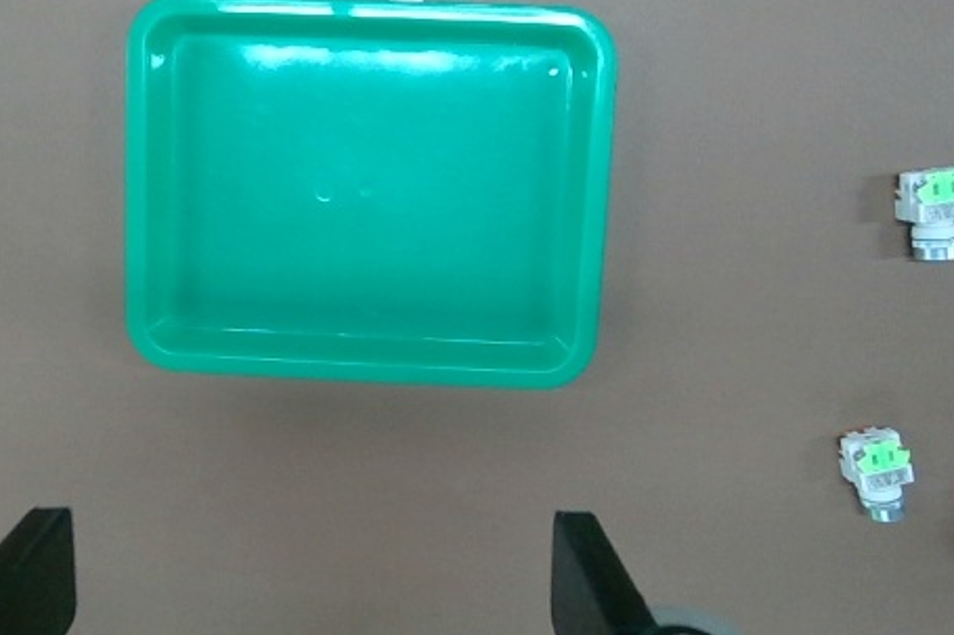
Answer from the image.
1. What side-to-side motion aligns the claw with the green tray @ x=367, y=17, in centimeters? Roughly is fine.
1 cm right
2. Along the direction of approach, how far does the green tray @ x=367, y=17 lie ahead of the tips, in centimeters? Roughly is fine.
40 cm
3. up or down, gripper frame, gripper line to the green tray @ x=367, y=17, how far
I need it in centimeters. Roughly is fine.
17 cm up
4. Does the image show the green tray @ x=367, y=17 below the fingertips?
no
